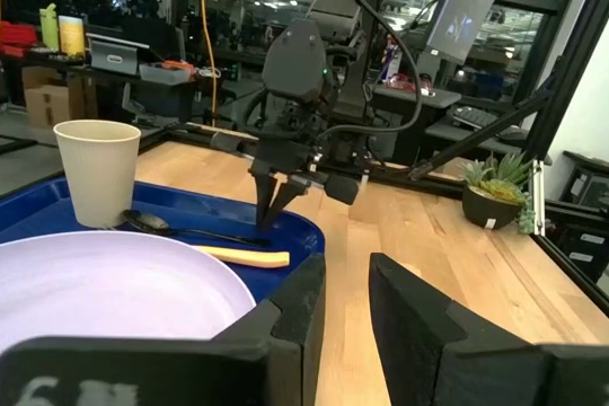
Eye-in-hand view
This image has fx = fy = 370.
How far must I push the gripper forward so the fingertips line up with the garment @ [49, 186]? Garment not found.
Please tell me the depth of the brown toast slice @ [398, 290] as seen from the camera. Brown toast slice not visible.
Give a pixel on a plate, and its distance along the optical axis in cm. [84, 293], 32.1 cm
